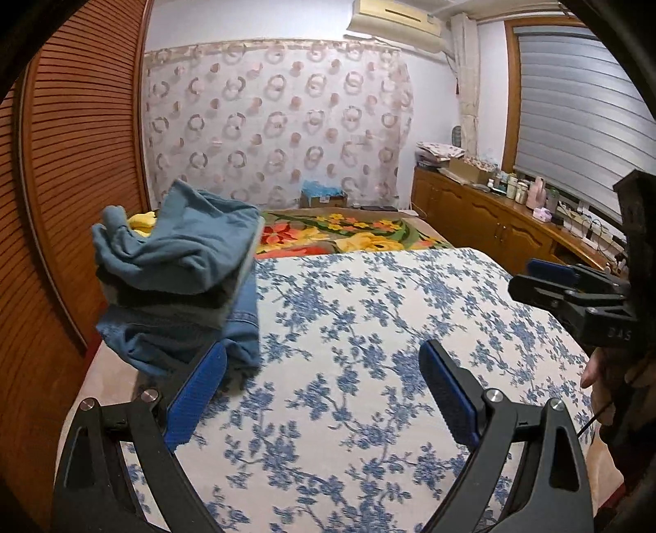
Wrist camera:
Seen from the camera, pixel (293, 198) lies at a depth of 81.5 in.
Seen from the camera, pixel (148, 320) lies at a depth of 7.2 in.
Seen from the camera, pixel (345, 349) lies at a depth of 11.0 in.
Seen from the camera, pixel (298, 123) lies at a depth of 69.2 in.
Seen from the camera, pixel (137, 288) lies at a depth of 6.7 in.
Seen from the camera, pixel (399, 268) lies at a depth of 17.0 in.
